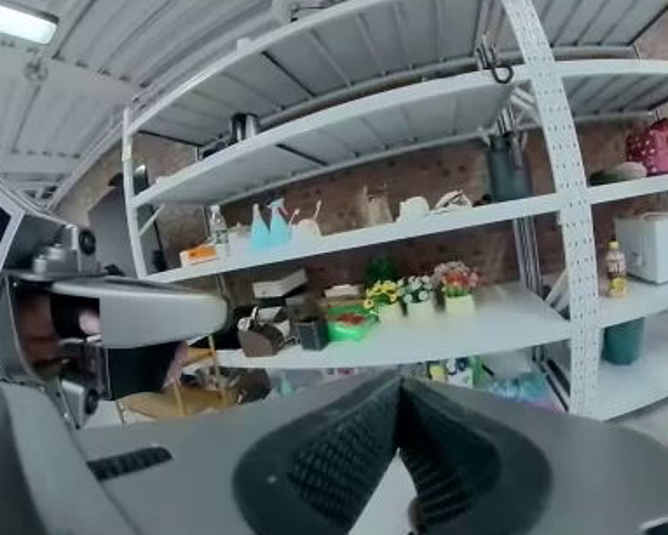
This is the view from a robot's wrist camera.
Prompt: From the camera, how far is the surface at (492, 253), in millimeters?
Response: 1257 millimeters

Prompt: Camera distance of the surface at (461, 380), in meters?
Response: 1.002 meters

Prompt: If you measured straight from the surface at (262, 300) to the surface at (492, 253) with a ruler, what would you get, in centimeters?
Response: 129.9 centimeters

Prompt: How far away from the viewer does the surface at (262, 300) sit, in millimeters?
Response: 1511 millimeters

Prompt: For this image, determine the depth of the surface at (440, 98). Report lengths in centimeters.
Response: 69.9 centimeters

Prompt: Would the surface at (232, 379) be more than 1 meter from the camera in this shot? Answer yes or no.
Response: yes

